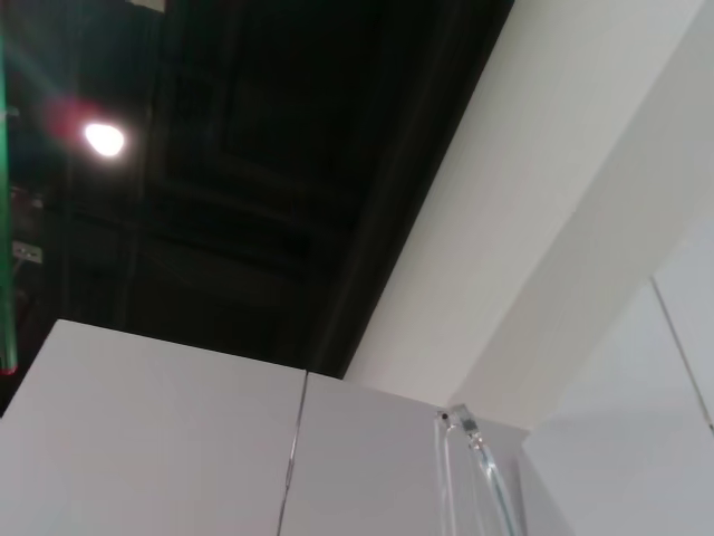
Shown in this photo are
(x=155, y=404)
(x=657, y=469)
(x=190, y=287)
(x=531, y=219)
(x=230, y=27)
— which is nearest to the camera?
(x=657, y=469)

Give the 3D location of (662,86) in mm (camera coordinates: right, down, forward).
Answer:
(485, -299, 1113)

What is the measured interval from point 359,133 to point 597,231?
133.5 centimetres

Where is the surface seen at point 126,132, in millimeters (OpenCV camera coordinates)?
(-913, -528, 2611)

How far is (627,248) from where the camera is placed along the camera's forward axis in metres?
1.09

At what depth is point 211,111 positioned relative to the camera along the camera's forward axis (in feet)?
8.10

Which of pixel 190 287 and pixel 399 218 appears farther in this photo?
pixel 190 287

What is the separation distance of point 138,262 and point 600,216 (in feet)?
7.88

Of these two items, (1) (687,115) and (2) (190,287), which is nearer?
(1) (687,115)

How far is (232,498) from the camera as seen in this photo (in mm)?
879

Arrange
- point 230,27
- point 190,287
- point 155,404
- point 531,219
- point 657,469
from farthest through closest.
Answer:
point 190,287
point 230,27
point 531,219
point 155,404
point 657,469

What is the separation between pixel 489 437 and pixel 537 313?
13.55 inches

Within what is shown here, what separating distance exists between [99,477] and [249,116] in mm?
1791

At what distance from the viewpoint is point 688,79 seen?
104.8 cm

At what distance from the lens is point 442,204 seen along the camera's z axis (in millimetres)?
2163

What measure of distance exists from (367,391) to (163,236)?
2.12 m

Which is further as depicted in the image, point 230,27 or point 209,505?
point 230,27

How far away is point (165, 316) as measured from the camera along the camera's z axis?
3.34 meters

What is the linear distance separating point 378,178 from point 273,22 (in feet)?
2.04

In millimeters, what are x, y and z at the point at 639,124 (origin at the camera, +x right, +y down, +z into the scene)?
(463, -244, 1146)

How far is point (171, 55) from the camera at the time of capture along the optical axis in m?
2.35

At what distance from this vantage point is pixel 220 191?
271.9cm

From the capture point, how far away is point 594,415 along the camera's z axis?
0.87m
